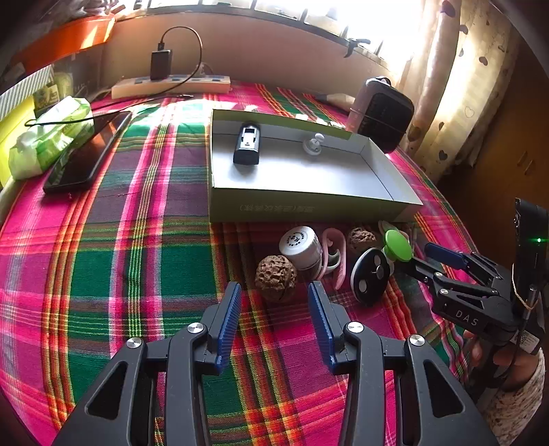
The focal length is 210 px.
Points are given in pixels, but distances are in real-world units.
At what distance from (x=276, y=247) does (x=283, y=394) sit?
10.6 centimetres

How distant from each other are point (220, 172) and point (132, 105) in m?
0.260

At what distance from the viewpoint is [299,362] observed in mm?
114

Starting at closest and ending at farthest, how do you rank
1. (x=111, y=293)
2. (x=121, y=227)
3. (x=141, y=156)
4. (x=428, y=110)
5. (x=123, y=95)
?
1. (x=111, y=293)
2. (x=121, y=227)
3. (x=141, y=156)
4. (x=123, y=95)
5. (x=428, y=110)

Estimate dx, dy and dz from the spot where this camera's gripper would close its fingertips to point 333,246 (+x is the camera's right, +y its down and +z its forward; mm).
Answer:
(47, -25, 32)

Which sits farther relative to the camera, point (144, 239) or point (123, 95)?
point (123, 95)

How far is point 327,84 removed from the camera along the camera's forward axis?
20.25 inches

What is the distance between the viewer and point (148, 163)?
7.11 inches

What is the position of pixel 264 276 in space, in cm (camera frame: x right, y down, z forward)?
(-0.6, 2.5, 12.1)

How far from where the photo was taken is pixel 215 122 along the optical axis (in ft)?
0.728

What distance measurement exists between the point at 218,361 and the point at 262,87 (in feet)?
1.843

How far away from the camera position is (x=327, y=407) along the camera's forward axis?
9.7 cm

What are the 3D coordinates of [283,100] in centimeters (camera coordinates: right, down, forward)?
(2.0, -30.0, 40.7)

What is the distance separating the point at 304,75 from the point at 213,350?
2.164 ft

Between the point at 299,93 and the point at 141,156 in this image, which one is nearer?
the point at 141,156

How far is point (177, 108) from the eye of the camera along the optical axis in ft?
0.873

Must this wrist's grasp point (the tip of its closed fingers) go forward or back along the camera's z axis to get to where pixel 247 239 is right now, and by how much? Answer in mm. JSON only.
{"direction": "forward", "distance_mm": 28}

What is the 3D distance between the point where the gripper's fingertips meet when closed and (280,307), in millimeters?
15

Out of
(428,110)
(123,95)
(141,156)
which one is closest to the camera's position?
(141,156)

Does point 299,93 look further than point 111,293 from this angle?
Yes

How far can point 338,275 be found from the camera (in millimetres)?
149

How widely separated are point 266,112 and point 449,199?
102.3 cm

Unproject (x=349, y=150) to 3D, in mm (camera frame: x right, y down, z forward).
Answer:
(119, -132, 301)

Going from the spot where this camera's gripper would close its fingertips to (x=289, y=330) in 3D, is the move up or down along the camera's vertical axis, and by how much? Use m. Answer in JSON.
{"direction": "down", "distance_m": 0.027}

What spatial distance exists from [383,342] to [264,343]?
0.072 m

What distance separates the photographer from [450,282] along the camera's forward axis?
0.123 m

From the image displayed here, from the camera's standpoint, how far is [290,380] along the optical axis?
105mm
